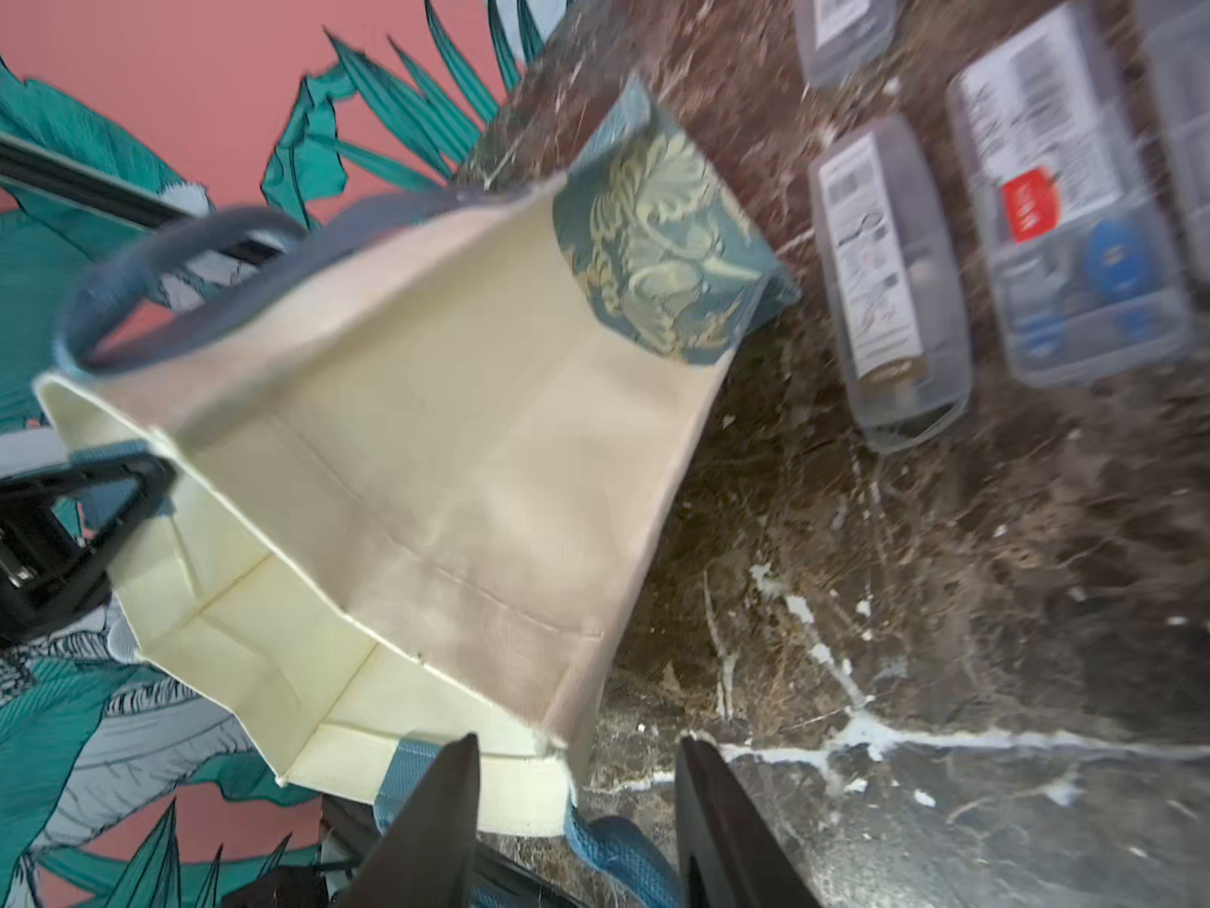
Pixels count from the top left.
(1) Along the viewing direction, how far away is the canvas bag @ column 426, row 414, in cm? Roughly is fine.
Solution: I'd say 16cm.
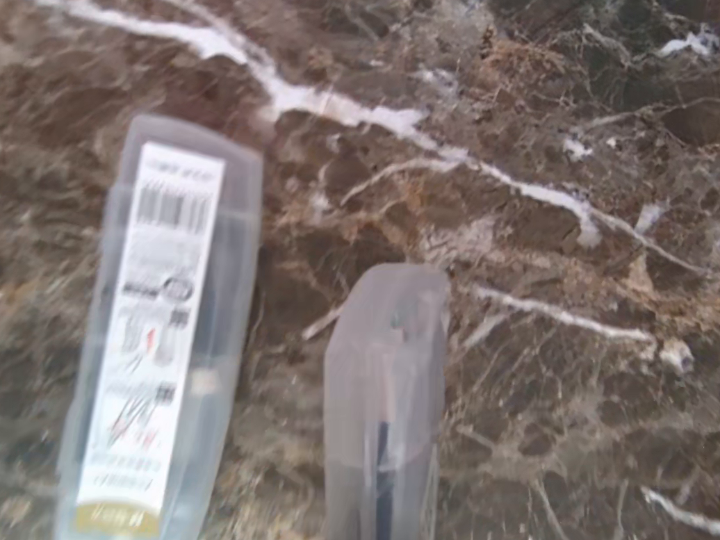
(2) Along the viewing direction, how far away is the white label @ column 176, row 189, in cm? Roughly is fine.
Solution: I'd say 14cm.
